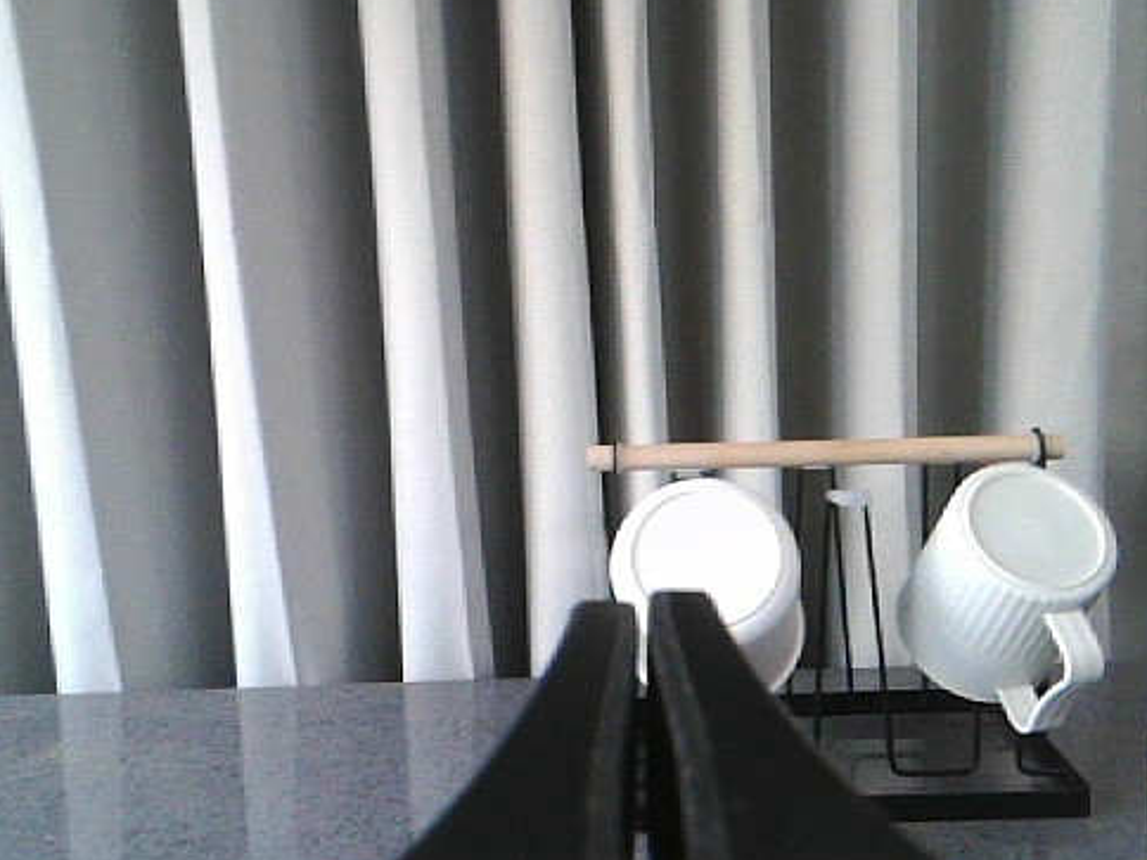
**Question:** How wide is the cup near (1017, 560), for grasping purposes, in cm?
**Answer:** 8.3cm.

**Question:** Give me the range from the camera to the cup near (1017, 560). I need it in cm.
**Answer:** 52.0cm.

